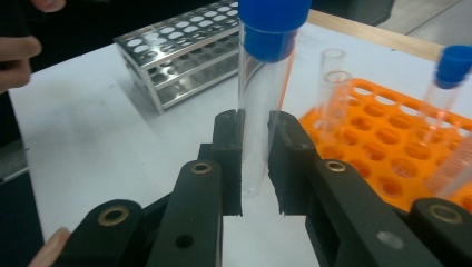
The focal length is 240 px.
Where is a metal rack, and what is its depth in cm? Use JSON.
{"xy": [179, 52], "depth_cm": 28.4}
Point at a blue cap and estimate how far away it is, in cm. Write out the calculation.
Location: (454, 65)
Opposite edges: (453, 46), (453, 87)
Apparent size = 87 − 46 = 41 px
Physical size ≈ 2.2 cm
Depth = focal length × physical size / apparent size = 240 × 2.2 / 41 = 12.9 cm
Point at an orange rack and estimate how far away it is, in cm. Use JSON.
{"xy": [395, 164], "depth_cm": 18.1}
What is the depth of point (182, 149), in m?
0.273
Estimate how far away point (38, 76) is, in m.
0.418
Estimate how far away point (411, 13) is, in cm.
201.1
